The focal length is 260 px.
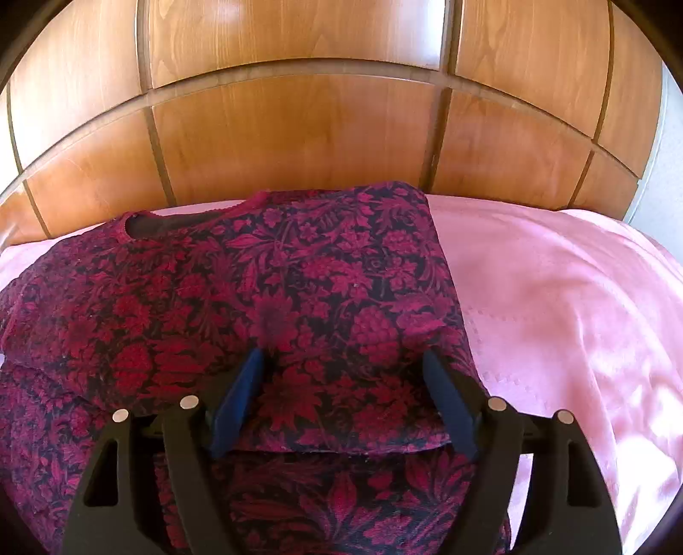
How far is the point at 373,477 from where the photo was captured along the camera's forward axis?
0.092 meters

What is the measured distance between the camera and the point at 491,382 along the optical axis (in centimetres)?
13.0

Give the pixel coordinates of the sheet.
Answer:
(555, 299)

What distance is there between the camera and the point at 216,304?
0.140 meters

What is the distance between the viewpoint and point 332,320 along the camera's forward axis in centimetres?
13.4

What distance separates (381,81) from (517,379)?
33.1 centimetres

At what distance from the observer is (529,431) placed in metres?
0.063

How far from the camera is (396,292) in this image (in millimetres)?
141

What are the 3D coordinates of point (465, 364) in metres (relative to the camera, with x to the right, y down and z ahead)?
(0.060, 0.035, 0.116)

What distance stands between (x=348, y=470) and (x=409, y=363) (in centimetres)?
5.7

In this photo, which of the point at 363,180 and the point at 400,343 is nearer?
the point at 400,343

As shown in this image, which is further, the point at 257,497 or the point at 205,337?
the point at 205,337

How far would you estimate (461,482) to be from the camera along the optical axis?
8.8 cm

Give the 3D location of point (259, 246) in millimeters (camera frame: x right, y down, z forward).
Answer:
(-51, -28, 157)

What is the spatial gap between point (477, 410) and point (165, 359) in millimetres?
147

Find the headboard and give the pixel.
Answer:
(299, 128)

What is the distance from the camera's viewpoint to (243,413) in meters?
0.087

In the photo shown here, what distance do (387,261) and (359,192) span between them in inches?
2.33

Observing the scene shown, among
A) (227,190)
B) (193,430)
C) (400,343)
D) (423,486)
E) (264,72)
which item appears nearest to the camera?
(193,430)
